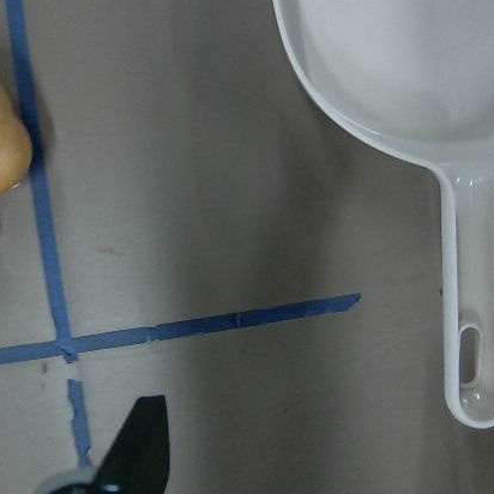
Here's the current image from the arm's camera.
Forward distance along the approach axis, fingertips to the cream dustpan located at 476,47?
8.2 in.
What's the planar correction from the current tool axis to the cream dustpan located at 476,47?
Right 4.1 in; up 5.4 in.
